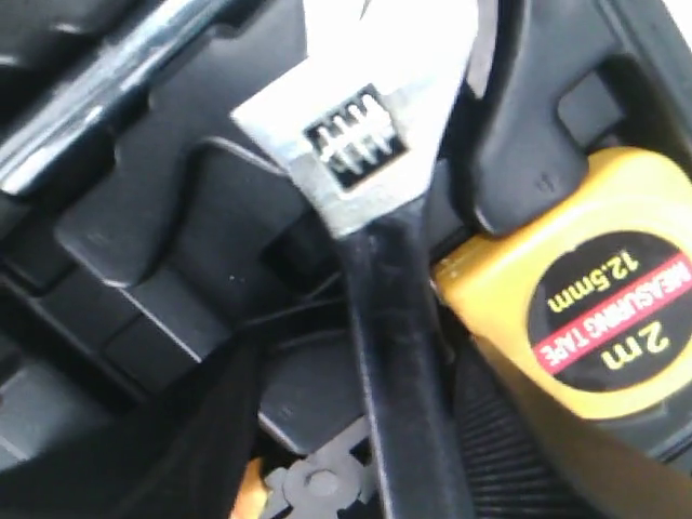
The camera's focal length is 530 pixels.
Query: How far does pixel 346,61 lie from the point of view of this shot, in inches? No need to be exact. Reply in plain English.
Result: It's 4 inches away.
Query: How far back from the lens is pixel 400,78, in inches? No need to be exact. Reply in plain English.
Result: Depth: 4 inches.
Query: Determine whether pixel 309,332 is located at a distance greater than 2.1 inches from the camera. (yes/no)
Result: yes
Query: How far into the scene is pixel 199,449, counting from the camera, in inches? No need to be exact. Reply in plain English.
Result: About 3 inches from the camera.
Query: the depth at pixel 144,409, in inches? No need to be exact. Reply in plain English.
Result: I'd estimate 3 inches.
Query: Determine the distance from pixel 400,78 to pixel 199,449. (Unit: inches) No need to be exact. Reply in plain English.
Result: I'd say 3 inches.
